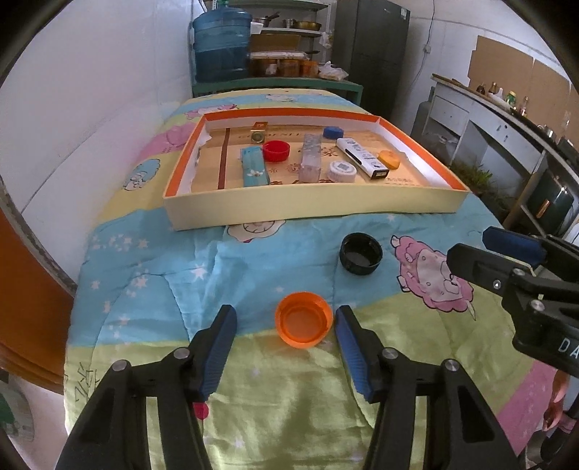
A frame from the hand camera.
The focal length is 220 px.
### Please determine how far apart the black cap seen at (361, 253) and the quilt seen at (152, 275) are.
0.148 meters

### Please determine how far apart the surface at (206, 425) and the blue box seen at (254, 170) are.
0.198 meters

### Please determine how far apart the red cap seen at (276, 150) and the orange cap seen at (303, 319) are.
0.192 meters

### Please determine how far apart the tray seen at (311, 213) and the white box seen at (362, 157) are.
0.118 meters

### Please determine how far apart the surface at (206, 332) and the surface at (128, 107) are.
0.356 meters

